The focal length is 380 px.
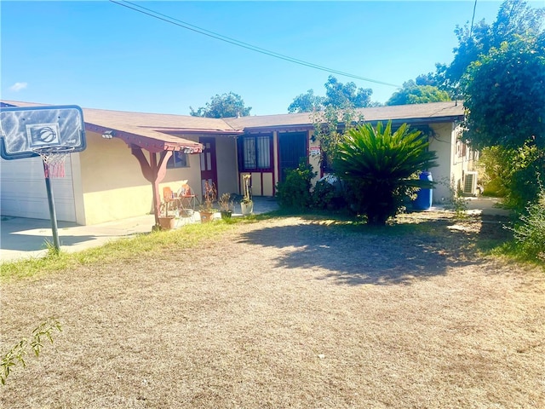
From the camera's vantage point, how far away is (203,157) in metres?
14.1

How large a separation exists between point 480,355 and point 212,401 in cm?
227

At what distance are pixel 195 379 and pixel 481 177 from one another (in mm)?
15291

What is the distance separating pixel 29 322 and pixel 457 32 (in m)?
32.3

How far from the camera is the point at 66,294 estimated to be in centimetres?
505

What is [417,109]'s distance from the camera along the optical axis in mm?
13375

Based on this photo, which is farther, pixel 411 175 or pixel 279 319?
pixel 411 175

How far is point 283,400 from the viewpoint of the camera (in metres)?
2.73

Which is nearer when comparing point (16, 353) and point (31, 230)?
point (16, 353)

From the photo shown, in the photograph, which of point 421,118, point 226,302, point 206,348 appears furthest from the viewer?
point 421,118

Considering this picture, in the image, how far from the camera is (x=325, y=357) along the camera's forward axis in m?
3.29

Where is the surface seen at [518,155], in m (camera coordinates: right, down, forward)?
(5.63, -1.12, 8.72)

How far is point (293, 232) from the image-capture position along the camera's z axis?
861 centimetres

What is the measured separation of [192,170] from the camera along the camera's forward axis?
13617mm

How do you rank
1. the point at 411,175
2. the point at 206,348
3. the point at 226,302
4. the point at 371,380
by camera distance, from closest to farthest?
the point at 371,380 → the point at 206,348 → the point at 226,302 → the point at 411,175

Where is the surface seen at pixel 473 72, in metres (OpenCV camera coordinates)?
(4.13, -2.70, 7.80)

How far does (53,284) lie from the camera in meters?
5.50

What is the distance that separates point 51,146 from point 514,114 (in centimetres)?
883

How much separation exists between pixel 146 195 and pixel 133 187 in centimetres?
60

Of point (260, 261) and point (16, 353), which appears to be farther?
point (260, 261)

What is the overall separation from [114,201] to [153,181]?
8.28 feet

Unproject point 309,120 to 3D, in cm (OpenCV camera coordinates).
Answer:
(135, -306, 1390)

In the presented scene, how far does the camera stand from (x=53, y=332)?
393 cm
